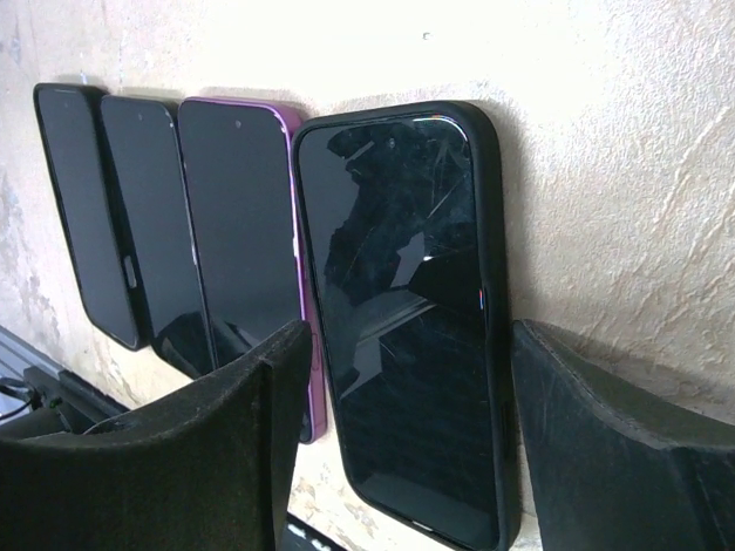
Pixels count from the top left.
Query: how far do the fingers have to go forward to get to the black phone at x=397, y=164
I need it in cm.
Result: 3.6 cm
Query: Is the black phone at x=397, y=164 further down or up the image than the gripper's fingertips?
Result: up
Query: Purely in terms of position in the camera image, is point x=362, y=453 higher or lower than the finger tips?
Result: lower
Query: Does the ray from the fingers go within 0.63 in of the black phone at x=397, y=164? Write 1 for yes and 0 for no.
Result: 0
